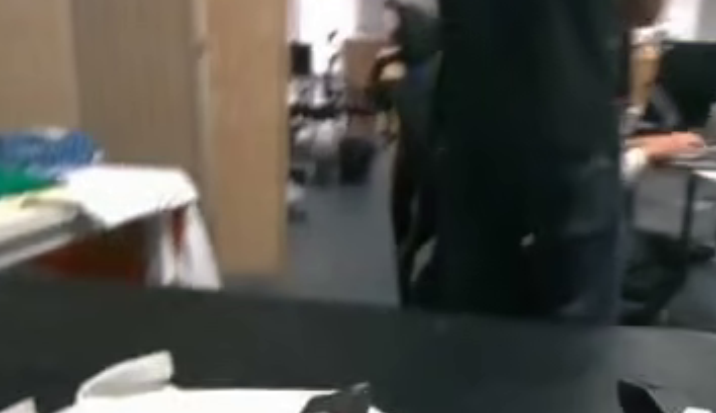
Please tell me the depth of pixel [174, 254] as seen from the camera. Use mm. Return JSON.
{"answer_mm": 1456}
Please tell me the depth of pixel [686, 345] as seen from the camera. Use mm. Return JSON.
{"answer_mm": 560}
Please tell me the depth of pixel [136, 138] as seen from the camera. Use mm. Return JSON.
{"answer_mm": 2438}
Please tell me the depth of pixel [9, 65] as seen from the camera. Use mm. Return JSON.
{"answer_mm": 2240}
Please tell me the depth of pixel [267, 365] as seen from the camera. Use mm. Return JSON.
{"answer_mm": 582}
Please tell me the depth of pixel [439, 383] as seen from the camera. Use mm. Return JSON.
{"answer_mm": 528}
